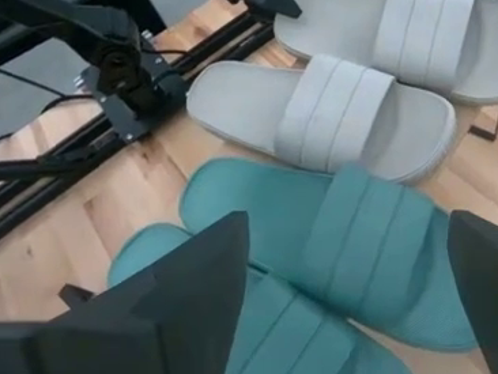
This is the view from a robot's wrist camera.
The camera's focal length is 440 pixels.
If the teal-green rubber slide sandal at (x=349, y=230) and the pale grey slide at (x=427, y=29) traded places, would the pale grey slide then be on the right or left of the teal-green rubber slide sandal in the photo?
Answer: left
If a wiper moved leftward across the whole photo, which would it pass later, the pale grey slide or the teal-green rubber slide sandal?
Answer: the teal-green rubber slide sandal
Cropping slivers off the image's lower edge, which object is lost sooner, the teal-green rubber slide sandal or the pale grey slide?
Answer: the teal-green rubber slide sandal
